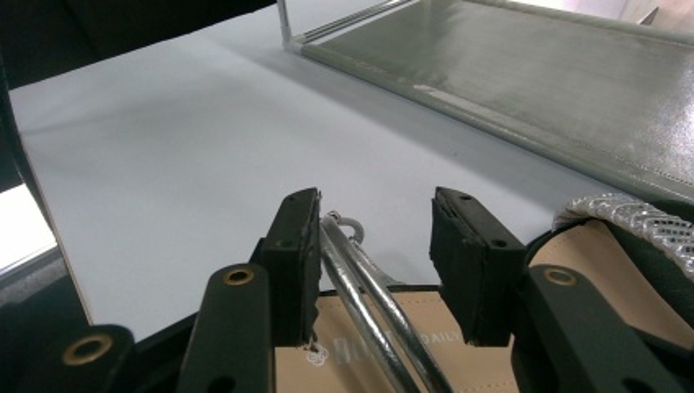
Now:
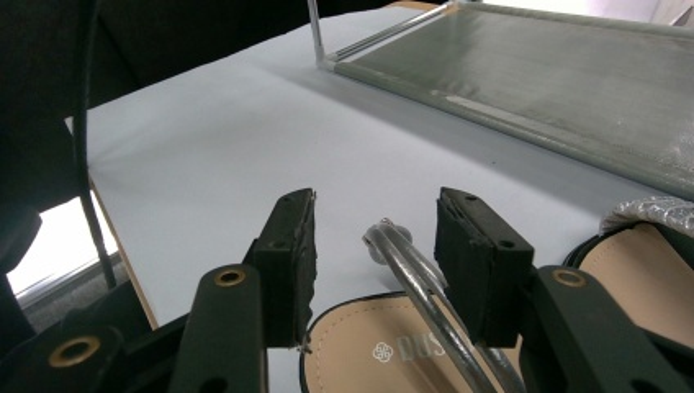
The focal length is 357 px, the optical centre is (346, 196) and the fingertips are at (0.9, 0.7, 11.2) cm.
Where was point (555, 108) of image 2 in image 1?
[520, 101]
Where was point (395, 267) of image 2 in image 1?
[329, 265]
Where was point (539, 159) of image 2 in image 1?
[500, 152]
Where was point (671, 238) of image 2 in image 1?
[618, 235]
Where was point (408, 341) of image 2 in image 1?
[344, 343]
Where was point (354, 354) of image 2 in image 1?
[287, 357]
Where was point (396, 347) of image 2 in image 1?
[332, 350]
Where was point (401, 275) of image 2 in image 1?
[334, 273]
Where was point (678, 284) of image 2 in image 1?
[621, 281]
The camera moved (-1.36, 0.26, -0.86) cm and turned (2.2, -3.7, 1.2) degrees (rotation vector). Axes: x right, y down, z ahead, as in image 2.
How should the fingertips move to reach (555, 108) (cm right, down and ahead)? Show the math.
In image 1: (520, 101)
Lens distortion: small
With the camera's turn undone = (520, 101) rotated by (-2.2, 3.7, -1.2) degrees = (546, 109)
Disparity in x = 546 − 555 = -9 px, too small to triangulate
Estimated depth ≈ 30.4 cm
Right of the camera ≈ 18.0 cm
Down from the camera ≈ -7.5 cm
From the fingertips = (right, down, depth) − fingertips = (18.0, -7.5, 30.4) − (0.9, 0.7, 11.2) = (17.1, -8.2, 19.2) cm
Would the fingertips close on that exact spot? no
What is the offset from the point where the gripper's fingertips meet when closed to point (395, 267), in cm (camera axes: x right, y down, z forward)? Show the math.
In image 1: (329, 265)
Lens distortion: small
With the camera's turn undone = (329, 265) rotated by (-2.2, 3.7, -1.2) degrees = (354, 279)
Disparity in x = 354 − 395 = -41 px
Pixels from centre = 354 − 346 = 8 px
Depth = (focal length × move right − pixels from centre × move ahead) / disparity = (357 × (-1.36) − 8 × (-0.86)) / (-41) = (-485.52 − (-6.88)) / (-41) = -478.64 / (-41) = 11.7 cm
Right of the camera = (x − centre x) × depth / focal length = (395 − 346) × 11.7 / 357 = 1.6 cm
Down from the camera = (y − centre y) × depth / focal length = (267 − 196) × 11.7 / 357 = 2.3 cm
From the fingertips = (right, down, depth) − fingertips = (1.6, 2.3, 11.7) − (0.9, 0.7, 11.2) = (0.7, 1.6, 0.5) cm
Would the fingertips close on that exact spot? maybe
